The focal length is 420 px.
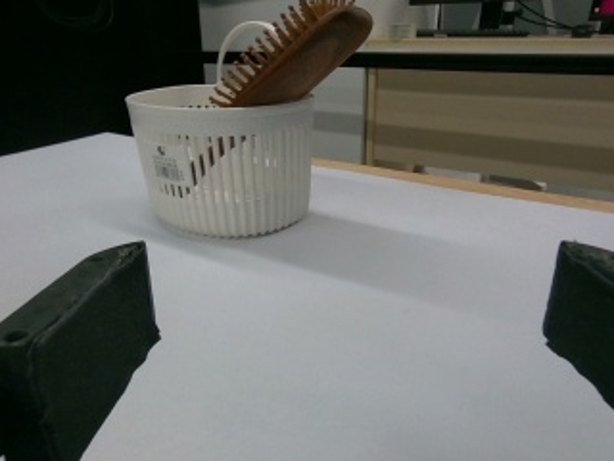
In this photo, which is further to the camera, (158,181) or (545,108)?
(545,108)

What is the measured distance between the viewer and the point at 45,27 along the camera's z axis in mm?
1309

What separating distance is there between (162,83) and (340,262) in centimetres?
143.6

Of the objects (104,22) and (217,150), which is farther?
(104,22)

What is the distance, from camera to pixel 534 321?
22.8 cm

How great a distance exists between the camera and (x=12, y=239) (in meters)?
0.337

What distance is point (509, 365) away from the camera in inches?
7.84

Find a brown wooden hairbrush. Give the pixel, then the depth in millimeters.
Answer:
[298, 50], 254 millimeters

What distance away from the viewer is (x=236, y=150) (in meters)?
0.295

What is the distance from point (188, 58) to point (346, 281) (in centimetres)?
141.6

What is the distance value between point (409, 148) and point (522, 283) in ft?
4.253

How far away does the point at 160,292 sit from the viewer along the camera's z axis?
262mm

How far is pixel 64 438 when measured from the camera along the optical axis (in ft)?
0.211

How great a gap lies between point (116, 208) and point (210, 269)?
0.162m

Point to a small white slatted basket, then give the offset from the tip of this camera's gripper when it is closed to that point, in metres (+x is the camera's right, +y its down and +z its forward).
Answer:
(225, 181), offset (-0.069, -0.042, 0.193)

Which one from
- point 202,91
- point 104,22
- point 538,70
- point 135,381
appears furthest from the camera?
point 104,22

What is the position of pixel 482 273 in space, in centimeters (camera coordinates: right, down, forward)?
(11.7, 2.9, 27.6)

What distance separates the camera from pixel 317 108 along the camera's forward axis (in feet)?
5.163

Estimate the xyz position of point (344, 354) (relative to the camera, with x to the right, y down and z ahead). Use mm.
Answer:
(19, 62, 209)
